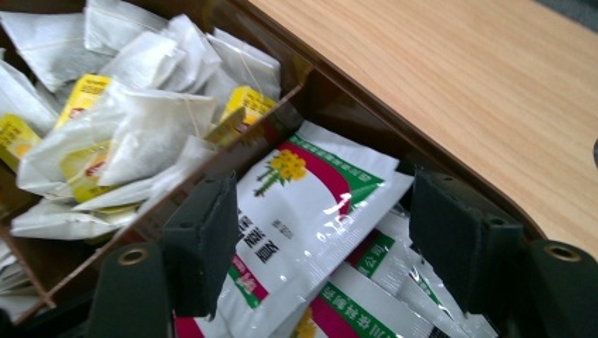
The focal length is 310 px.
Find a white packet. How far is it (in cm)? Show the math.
Pixel: (47, 34)
Edges: (24, 58), (82, 19)
Apparent size = √((82 − 24)² + (58 − 19)²) = 70 px
Real size ≈ 3.4 cm
Distance = focal length × real size / apparent size = 310 × 3.4 / 70 = 15.1 cm
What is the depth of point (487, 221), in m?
0.064
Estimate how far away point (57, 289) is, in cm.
9.8
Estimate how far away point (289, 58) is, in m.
0.135
